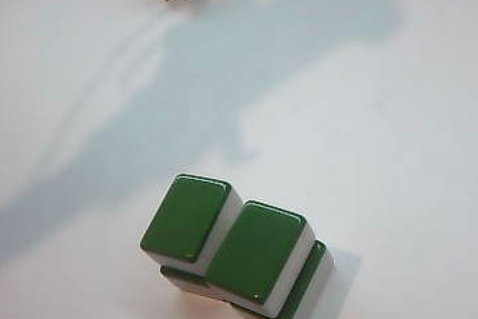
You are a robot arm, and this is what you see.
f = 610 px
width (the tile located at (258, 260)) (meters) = 0.036
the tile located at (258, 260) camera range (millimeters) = 261
